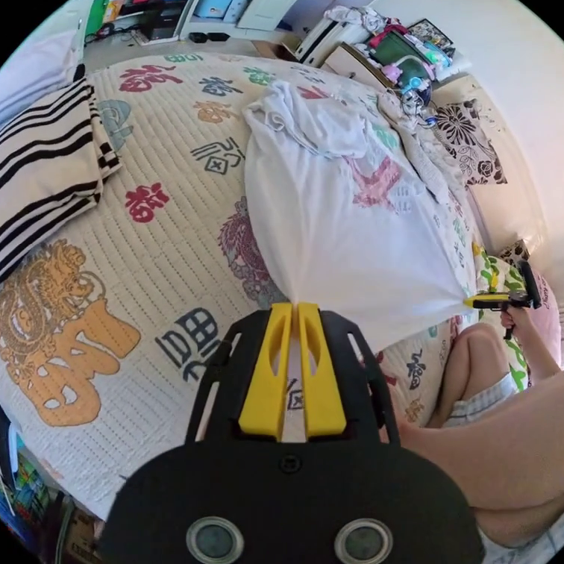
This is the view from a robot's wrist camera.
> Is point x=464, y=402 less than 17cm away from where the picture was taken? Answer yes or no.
No.
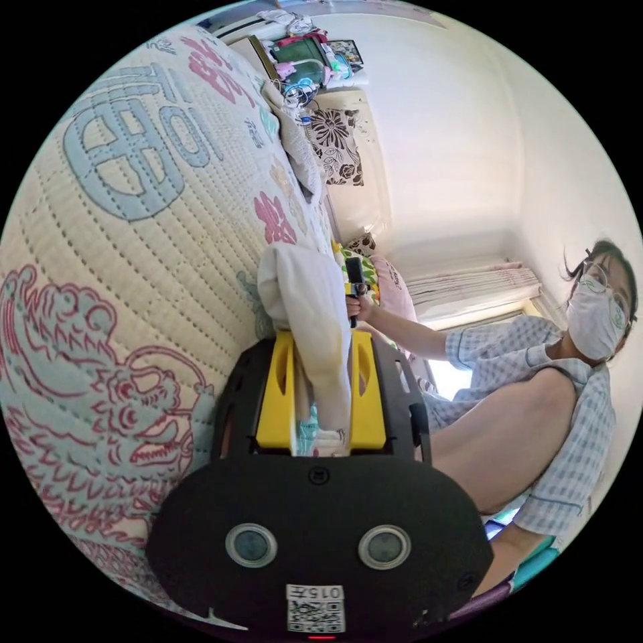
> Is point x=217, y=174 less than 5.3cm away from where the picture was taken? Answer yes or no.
No.
